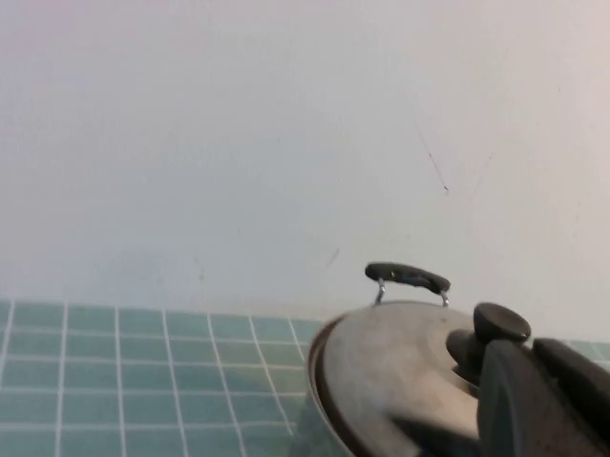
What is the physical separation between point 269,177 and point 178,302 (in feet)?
0.575

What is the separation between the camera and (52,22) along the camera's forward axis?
1.586ft

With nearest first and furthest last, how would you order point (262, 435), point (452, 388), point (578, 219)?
point (452, 388), point (262, 435), point (578, 219)

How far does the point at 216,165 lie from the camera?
583 millimetres

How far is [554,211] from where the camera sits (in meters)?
0.749

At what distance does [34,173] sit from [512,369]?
0.525 metres

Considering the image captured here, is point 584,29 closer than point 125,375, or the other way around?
point 125,375

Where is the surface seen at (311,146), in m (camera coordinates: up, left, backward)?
(0.086, -0.007, -0.604)

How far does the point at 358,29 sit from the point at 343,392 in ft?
1.170

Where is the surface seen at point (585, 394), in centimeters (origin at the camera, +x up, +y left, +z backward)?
(-2.5, -4.3, -8.9)

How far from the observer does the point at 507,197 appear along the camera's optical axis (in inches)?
28.10

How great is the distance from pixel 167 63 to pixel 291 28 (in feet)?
0.391

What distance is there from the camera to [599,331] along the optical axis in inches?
34.92

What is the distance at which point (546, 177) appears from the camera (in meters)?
0.719

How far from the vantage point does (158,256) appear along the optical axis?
609 millimetres

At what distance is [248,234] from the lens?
630mm

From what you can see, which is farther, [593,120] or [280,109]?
[593,120]

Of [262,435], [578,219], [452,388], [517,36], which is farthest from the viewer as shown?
[578,219]

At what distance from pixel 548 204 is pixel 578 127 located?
10.2 centimetres

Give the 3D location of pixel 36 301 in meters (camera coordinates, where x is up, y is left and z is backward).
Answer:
(-0.075, 0.273, -0.590)

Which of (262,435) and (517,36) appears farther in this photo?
(517,36)

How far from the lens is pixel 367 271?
1.714 feet

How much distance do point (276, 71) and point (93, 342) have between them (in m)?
0.317
